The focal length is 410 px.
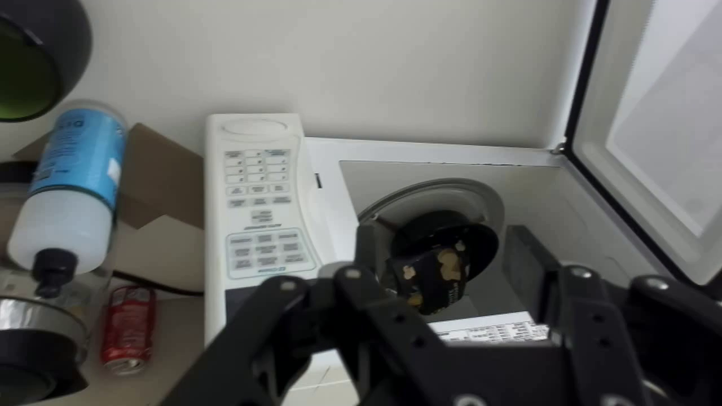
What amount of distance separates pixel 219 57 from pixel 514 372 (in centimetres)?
40.9

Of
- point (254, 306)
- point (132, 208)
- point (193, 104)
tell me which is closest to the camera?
point (254, 306)

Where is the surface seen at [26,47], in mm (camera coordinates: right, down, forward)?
(-224, -105, 276)

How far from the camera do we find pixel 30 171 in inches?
17.15

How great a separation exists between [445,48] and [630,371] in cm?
44.5

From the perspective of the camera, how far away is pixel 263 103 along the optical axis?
1.507 ft

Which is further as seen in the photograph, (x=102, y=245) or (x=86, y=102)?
(x=86, y=102)

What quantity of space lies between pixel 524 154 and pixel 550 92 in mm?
89

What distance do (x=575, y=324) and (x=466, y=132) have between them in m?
0.499

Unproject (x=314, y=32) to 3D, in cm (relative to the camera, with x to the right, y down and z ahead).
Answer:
(-4.8, -17.3, 41.6)

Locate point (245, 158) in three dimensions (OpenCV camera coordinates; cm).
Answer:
(-11.6, -4.5, 40.8)

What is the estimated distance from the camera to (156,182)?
0.493 m

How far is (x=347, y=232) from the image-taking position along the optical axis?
1.226ft

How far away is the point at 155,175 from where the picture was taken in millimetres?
487

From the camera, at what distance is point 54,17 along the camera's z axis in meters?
0.300

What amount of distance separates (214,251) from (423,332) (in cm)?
27.3

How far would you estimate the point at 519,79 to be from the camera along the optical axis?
1.726 ft

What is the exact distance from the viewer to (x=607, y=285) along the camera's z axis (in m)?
0.124

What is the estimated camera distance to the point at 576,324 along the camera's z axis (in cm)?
9.3

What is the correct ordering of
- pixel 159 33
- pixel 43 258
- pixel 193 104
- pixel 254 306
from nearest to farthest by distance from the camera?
pixel 254 306
pixel 43 258
pixel 159 33
pixel 193 104

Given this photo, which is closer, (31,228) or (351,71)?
(31,228)

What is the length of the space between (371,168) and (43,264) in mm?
310

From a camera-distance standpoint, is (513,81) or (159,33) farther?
(513,81)
